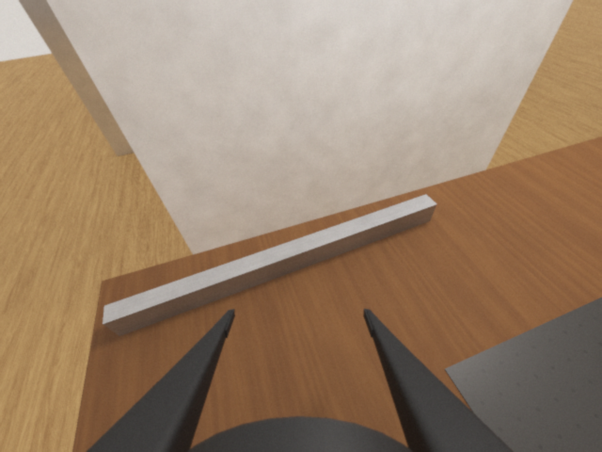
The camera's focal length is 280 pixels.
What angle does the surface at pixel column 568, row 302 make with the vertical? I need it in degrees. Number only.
90
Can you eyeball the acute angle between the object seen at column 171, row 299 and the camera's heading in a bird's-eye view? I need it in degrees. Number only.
72
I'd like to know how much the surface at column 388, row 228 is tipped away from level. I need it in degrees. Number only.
90
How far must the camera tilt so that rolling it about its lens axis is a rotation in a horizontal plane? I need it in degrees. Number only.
42
